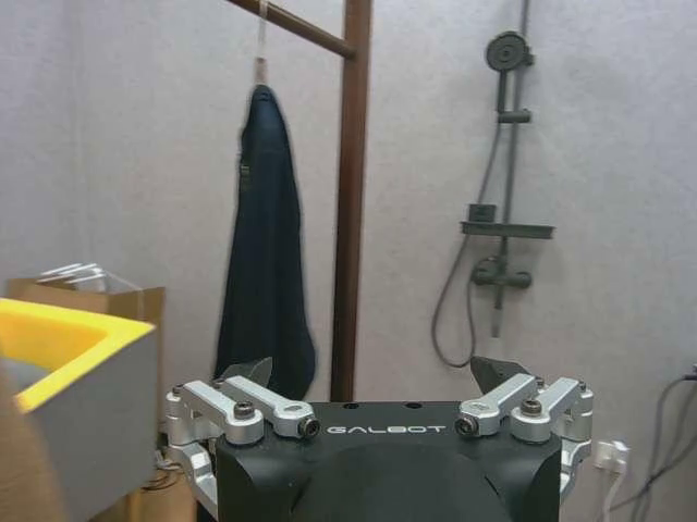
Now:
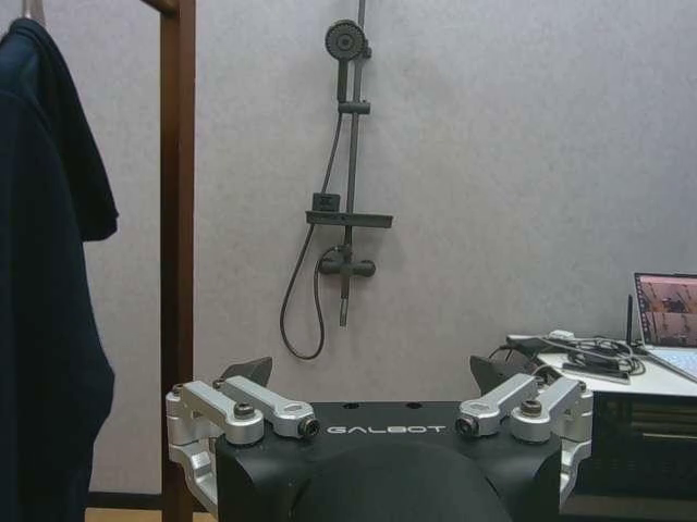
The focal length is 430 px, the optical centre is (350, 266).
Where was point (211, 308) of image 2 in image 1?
[369, 311]
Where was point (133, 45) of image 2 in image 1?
[312, 79]
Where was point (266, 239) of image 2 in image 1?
[421, 248]
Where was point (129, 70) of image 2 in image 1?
[308, 101]
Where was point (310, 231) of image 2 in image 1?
[465, 241]
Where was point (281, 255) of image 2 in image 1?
[435, 263]
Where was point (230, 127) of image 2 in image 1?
[391, 144]
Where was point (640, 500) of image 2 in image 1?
out of view
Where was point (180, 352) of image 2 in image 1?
[346, 343]
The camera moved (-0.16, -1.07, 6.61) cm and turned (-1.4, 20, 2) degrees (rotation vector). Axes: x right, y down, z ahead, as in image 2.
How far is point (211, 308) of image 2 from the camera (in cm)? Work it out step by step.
Same point in image 1: (369, 311)
Lens distortion: small
Without the rotation = (369, 311) rotated by (1.4, -20, -2) degrees = (216, 304)
Disparity in x = 216 − 211 = 5 px, too small to triangulate
Depth ≈ 151.6 cm
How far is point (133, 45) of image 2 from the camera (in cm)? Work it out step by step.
Same point in image 1: (312, 79)
Lens distortion: small
Without the rotation = (312, 79) rotated by (1.4, -20, -2) degrees = (140, 51)
Disparity in x = 140 − 133 = 7 px, too small to triangulate
Depth ≈ 142.9 cm
